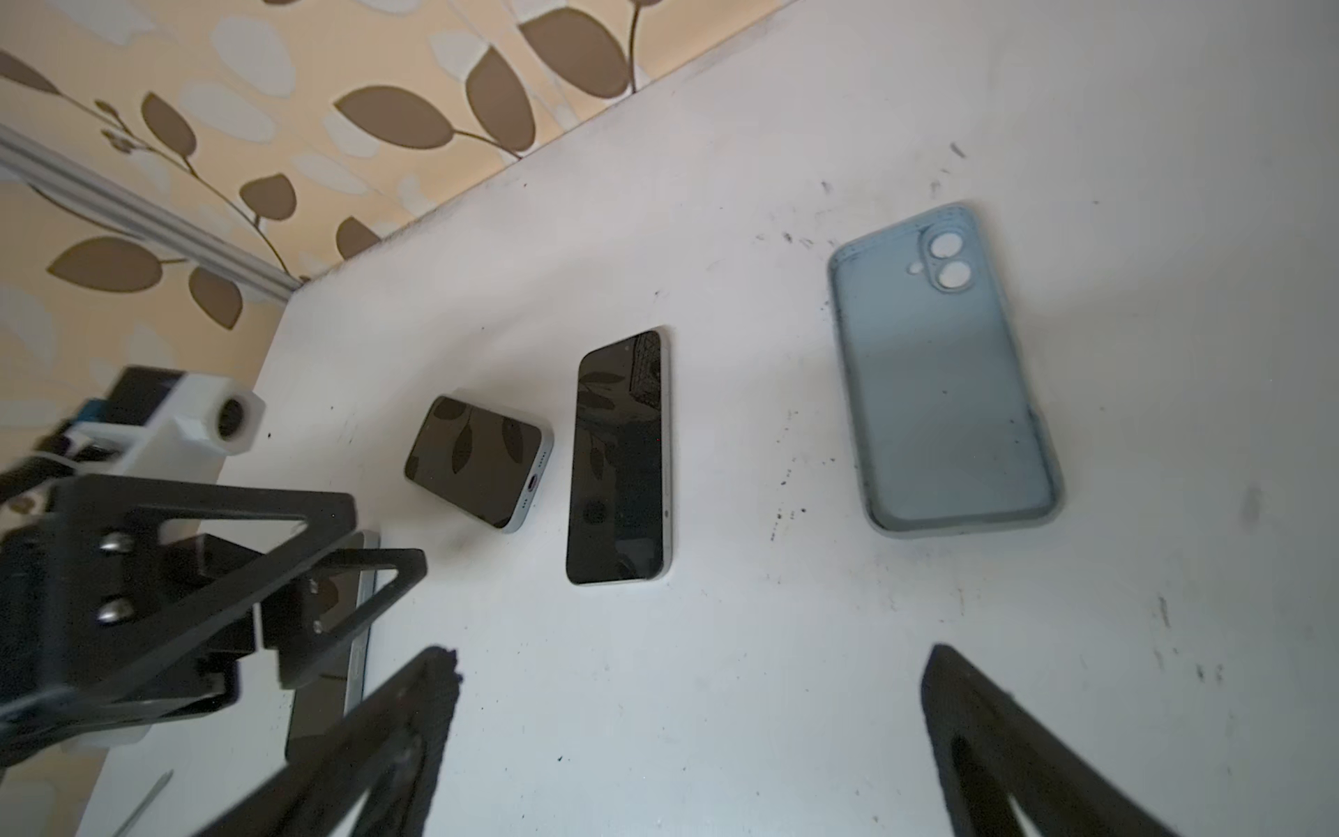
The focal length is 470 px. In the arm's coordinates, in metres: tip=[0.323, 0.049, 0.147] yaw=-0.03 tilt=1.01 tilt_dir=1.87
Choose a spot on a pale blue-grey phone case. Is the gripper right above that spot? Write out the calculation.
Pale blue-grey phone case: pixel (955, 460)
Where the gripper would land: (826, 664)
Gap right in the picture ≈ 0.067 m
Gap up in the picture ≈ 0.075 m
Picture right, in the arm's axes = (cos(yaw), sin(yaw)) = (cos(-0.03), sin(-0.03)) = (1.000, -0.030)
Picture up, in the arm's axes = (-sin(yaw), cos(yaw)) = (0.030, 1.000)
Move = gap right × picture right + gap up × picture up = 0.067 × (1.000, -0.030) + 0.075 × (0.030, 1.000) = (0.069, 0.073) m
Target = tip + move = (0.323, 0.049) + (0.069, 0.073) = (0.392, 0.122) m
Length of the move = √(0.069² + 0.073²) = 0.100 m
Lined up (within 0.02 m)? 0.100 ≥ 0.02, so no
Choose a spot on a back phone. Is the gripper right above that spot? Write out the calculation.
Back phone: pixel (621, 457)
Where the gripper would land: (826, 664)
Gap right in the picture ≈ -0.109 m
Gap up in the picture ≈ 0.107 m
Picture right, in the arm's axes = (cos(yaw), sin(yaw)) = (cos(-0.03), sin(-0.03)) = (1.000, -0.030)
Picture up, in the arm's axes = (-sin(yaw), cos(yaw)) = (0.030, 1.000)
Move = gap right × picture right + gap up × picture up = -0.109 × (1.000, -0.030) + 0.107 × (0.030, 1.000) = (-0.106, 0.110) m
Target = tip + move = (0.323, 0.049) + (-0.106, 0.110) = (0.217, 0.159) m
Length of the move = √((-0.106)² + 0.110²) = 0.153 m
Lined up (within 0.02 m)? 0.153 ≥ 0.02, so no
